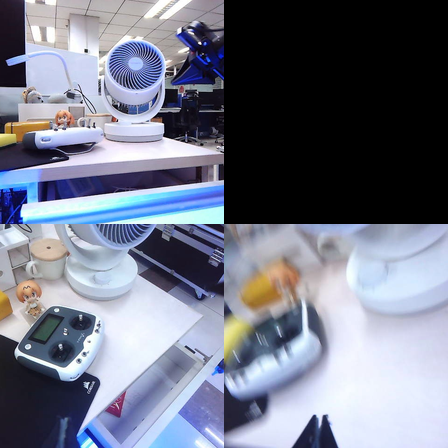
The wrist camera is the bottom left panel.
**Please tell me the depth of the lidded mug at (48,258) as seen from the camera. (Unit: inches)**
About 22.3in from the camera.

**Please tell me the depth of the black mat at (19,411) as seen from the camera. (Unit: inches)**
About 15.5in from the camera.

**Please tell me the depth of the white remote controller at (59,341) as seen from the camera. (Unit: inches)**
About 17.1in from the camera.

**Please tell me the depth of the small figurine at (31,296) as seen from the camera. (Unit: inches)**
About 18.8in from the camera.

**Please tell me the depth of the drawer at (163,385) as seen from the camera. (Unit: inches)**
About 24.5in from the camera.

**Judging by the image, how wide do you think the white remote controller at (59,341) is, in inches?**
It measures about 6.2in.

